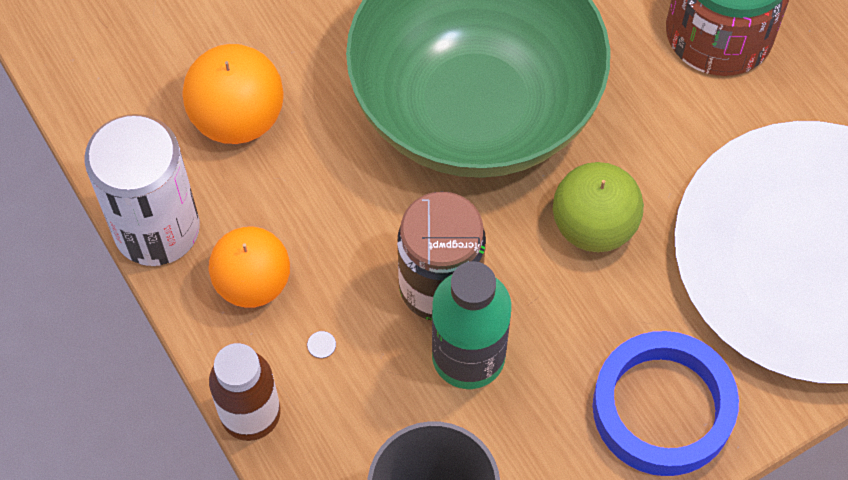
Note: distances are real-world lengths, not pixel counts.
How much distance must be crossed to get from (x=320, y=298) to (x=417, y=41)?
23.0 cm

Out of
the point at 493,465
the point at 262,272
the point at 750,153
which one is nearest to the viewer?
the point at 493,465

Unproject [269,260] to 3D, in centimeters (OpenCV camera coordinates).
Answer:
(-11.2, 1.5, 116.7)

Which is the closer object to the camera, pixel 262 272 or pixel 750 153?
pixel 262 272

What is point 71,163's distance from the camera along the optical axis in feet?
4.13

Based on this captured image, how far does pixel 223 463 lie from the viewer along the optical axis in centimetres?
212.3

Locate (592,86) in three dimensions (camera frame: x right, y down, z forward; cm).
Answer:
(12.9, -11.8, 124.0)

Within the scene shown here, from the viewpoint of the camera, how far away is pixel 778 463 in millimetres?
1165

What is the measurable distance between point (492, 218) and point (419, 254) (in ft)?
0.46

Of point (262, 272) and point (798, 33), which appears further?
point (798, 33)

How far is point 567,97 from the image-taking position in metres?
1.26

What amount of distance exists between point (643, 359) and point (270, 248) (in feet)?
0.93

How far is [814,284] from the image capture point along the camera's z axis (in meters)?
1.21

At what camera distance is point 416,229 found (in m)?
1.12

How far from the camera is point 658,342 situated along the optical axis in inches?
45.98

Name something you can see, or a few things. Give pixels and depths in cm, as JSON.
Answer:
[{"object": "jar", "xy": [436, 246], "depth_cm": 111.6}, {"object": "bottle", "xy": [244, 392], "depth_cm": 109.2}]

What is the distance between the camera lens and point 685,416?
116.9 centimetres

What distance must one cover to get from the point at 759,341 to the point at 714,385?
0.05 metres
